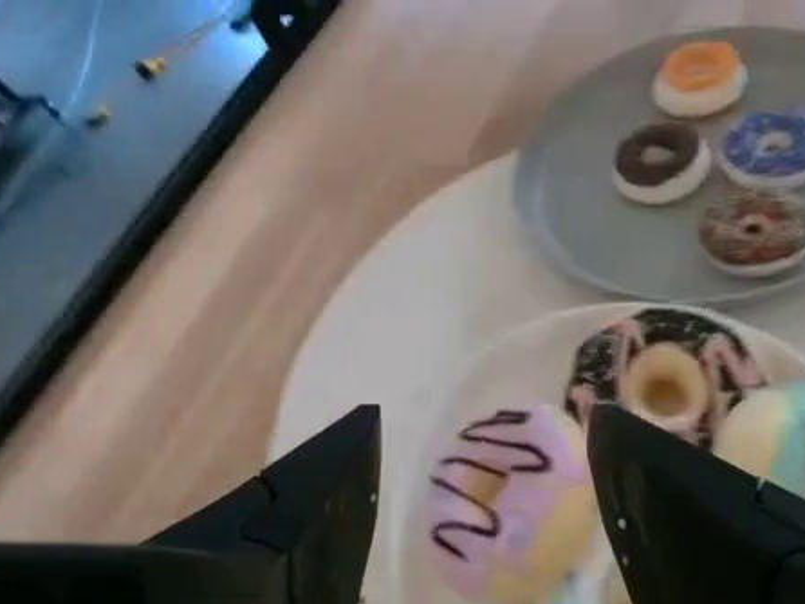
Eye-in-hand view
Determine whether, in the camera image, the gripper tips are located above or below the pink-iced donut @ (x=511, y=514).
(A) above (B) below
(A)

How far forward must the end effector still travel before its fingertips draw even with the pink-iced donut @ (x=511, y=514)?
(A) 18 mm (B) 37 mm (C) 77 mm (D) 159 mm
(C)

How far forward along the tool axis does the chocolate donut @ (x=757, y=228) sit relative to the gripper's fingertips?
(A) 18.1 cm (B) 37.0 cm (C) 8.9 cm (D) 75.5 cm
(A)

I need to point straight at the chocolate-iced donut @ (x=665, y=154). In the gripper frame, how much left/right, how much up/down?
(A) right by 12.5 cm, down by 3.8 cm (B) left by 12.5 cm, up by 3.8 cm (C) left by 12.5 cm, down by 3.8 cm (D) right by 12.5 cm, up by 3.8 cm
(D)

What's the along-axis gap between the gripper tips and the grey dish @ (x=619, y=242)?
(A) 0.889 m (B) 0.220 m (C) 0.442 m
(B)

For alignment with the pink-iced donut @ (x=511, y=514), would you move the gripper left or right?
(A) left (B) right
(B)

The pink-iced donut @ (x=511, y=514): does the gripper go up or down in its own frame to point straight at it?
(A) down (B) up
(A)

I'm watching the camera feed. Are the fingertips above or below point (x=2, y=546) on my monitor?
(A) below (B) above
(B)

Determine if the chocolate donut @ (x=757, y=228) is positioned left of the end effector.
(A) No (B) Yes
(A)

